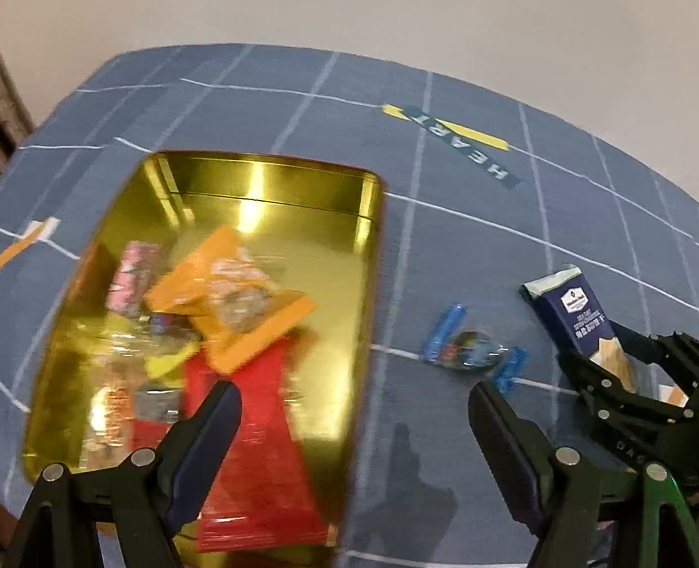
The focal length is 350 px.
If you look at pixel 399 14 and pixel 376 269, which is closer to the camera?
pixel 376 269

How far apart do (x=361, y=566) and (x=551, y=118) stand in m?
0.516

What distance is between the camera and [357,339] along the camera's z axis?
8.27 inches

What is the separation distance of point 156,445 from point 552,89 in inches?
21.16

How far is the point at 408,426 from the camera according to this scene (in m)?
0.187

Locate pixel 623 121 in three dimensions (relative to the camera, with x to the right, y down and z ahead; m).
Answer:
(0.385, -0.234, 0.337)

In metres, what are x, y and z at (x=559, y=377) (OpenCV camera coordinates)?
(0.148, 0.065, 0.207)

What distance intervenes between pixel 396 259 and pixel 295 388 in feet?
0.367

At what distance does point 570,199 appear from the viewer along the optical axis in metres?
0.299

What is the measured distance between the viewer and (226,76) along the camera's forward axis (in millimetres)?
350

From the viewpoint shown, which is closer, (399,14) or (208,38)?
(399,14)

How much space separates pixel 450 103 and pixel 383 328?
0.952 ft

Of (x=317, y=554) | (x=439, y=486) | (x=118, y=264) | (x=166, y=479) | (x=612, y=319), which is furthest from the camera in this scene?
(x=612, y=319)

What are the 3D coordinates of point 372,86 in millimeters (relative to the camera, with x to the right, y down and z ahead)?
(25, -226, 352)

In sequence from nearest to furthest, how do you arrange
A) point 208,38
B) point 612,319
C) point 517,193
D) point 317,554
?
point 317,554
point 612,319
point 517,193
point 208,38

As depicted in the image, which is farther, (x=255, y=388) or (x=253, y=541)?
(x=255, y=388)

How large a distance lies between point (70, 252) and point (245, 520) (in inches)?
9.66

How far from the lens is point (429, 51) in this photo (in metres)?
0.364

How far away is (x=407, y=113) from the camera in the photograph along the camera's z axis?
0.332 meters

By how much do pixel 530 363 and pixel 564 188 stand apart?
20.7 cm

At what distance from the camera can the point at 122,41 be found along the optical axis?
39.3 cm

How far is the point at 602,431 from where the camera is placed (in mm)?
140

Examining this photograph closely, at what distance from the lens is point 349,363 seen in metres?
0.202
